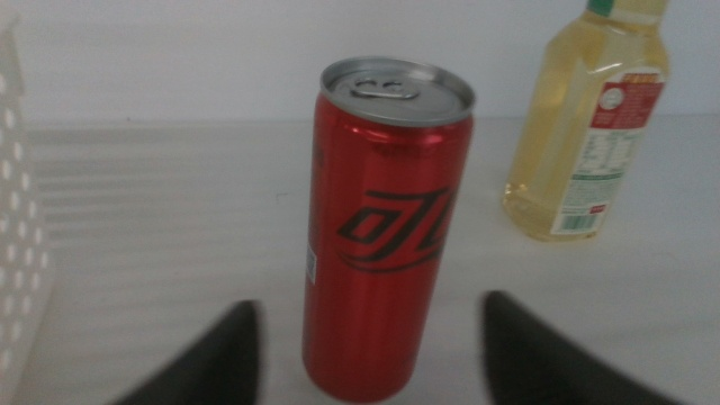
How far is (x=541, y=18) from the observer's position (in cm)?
46.5

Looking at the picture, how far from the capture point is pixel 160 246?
1.050 feet

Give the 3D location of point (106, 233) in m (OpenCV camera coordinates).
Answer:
(-0.165, 0.018, 0.326)

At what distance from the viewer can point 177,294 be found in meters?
0.288

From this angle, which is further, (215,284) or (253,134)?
(253,134)

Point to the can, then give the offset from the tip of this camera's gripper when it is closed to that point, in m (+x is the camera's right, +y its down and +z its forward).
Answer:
[383,225], offset (0.002, -0.021, 0.056)

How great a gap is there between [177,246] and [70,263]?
5.9cm

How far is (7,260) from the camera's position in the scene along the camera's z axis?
21.0 centimetres

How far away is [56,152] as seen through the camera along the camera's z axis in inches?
15.82

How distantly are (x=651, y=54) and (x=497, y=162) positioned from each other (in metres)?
0.175

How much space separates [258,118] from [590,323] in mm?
330

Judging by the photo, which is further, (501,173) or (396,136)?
(501,173)

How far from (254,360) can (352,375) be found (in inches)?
4.93

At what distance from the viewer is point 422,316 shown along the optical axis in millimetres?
225

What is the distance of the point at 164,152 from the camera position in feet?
1.363

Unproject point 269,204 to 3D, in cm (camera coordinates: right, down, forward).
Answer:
(-7.0, 0.0, 36.9)

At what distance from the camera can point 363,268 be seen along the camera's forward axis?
0.187m

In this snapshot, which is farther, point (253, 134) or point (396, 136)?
point (253, 134)
